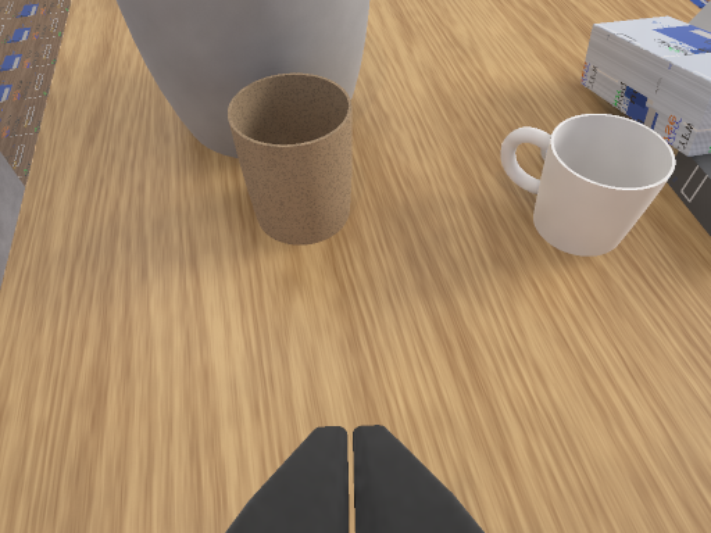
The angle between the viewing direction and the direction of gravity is 38°.
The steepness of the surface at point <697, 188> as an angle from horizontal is 90°.
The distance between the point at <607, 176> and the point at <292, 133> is 218 millimetres.
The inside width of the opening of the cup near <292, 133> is 69 millimetres.
